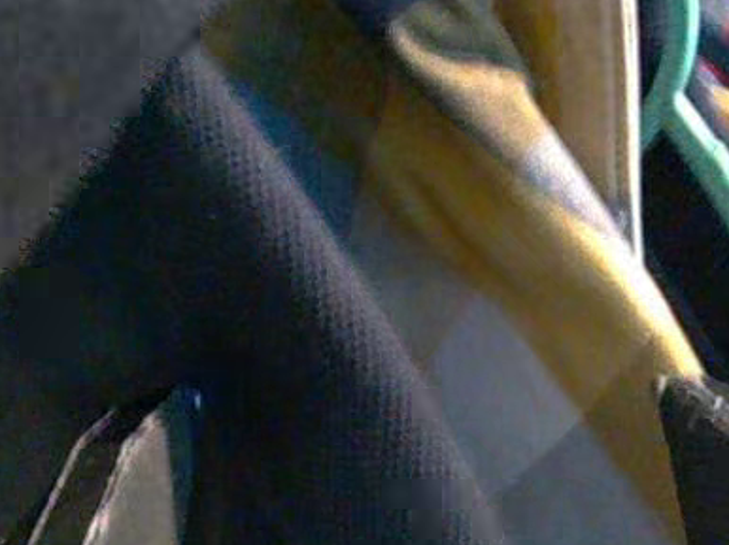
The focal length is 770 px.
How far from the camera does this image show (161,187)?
89mm

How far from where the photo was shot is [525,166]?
0.357 ft

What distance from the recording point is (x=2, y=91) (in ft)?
0.23

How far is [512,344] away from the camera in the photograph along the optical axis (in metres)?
0.12

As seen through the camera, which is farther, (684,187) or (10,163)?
(684,187)

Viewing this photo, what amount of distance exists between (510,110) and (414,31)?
1.8 centimetres

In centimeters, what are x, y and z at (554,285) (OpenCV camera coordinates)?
(2.8, 0.2, 11.2)

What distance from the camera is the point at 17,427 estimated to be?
0.342ft

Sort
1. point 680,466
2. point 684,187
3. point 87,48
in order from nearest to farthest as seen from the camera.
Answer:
point 87,48 → point 680,466 → point 684,187

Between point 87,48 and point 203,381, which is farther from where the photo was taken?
point 203,381

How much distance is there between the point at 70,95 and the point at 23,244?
0.02 meters

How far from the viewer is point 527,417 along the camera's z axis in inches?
4.50

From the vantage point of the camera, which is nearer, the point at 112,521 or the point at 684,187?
the point at 112,521

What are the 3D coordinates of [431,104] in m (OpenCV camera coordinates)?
(0.010, -0.024, 0.112)

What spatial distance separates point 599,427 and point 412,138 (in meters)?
0.05

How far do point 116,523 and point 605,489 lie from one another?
2.82 inches

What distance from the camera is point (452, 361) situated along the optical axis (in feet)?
0.38

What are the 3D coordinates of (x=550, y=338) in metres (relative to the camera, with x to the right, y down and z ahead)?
(0.028, 0.010, 0.116)

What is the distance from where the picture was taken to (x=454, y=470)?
97 millimetres

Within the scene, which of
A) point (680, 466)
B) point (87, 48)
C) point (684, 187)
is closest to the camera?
point (87, 48)

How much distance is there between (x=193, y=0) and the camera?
0.230 ft

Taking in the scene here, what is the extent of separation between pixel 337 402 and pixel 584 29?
0.226 feet

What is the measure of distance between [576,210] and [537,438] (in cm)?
3.5
